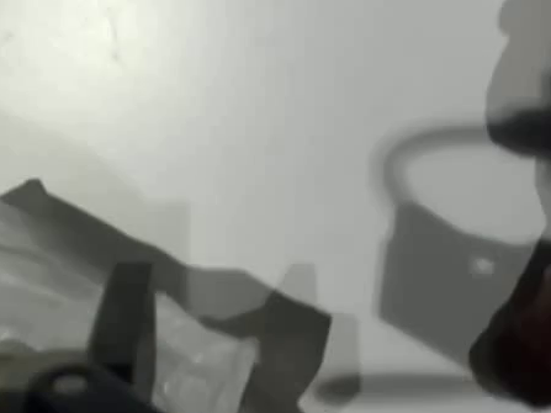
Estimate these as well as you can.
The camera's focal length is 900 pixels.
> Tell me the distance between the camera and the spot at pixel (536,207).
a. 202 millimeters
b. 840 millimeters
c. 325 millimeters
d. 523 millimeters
c
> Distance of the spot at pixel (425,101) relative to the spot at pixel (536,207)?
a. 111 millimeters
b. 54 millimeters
b
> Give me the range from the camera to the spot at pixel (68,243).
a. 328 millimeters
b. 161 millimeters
a
